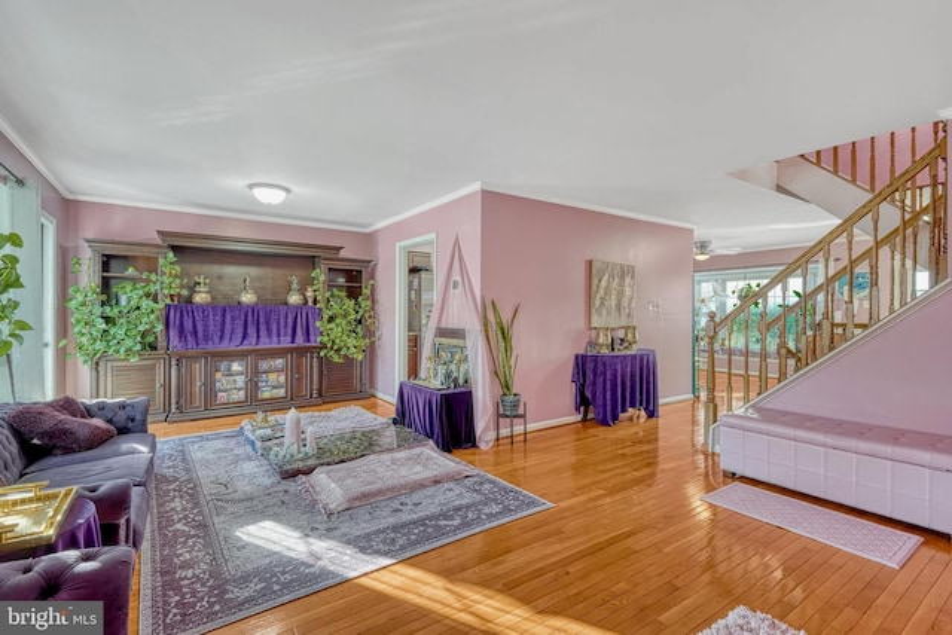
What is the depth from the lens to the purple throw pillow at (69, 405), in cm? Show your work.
Edge pixels: (48, 401), (88, 417)
Actual size across the line of sight ≈ 30.3 cm
Apparent size = √((88 − 48)² + (417 − 401)²) = 43 px
Focal length ≈ 440 px
Distance from the camera = focal length × actual size ÷ apparent size = 440 × 30.3 ÷ 43 = 310.0 cm
